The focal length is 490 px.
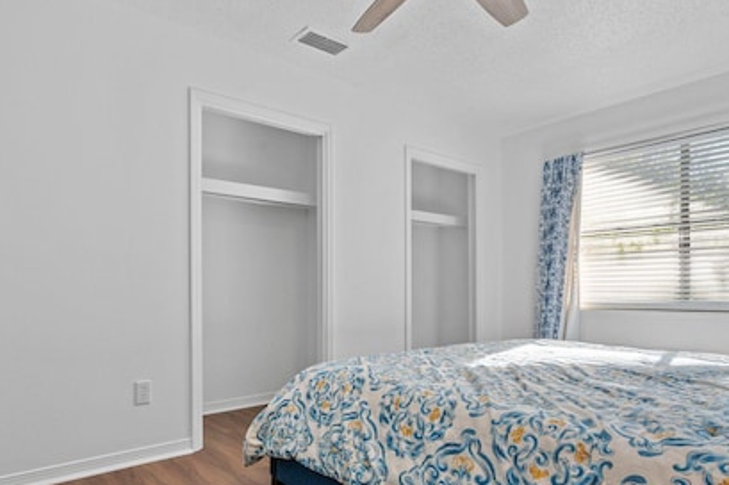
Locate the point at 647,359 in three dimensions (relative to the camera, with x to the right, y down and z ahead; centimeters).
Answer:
(130, 55, 227)

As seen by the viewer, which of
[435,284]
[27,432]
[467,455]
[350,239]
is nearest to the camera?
[467,455]

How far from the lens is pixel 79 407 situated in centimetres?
229

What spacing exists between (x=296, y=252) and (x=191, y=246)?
5.03ft

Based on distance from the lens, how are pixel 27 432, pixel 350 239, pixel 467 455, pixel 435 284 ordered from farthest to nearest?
pixel 435 284 > pixel 350 239 > pixel 27 432 > pixel 467 455

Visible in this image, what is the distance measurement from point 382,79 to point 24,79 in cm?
223

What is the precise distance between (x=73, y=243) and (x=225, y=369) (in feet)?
5.66

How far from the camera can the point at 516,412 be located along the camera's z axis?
4.20 feet

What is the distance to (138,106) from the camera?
2.64 metres

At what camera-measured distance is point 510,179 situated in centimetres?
476

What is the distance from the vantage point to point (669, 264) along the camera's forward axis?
3.74 metres

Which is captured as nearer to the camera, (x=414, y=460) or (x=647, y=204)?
(x=414, y=460)

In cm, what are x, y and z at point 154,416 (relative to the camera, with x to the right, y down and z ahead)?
(-115, 95, 252)

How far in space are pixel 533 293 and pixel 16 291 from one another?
3863 millimetres

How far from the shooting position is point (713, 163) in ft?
11.8

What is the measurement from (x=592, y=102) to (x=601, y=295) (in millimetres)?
1539

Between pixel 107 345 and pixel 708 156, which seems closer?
pixel 107 345

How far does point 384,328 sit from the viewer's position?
3702 mm

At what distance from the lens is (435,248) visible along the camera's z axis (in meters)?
4.99

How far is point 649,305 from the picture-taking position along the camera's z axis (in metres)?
3.77

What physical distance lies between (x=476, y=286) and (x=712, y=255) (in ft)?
5.76

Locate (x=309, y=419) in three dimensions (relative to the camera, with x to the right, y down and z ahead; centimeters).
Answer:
(-22, 69, 182)

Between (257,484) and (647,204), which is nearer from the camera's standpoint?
(257,484)
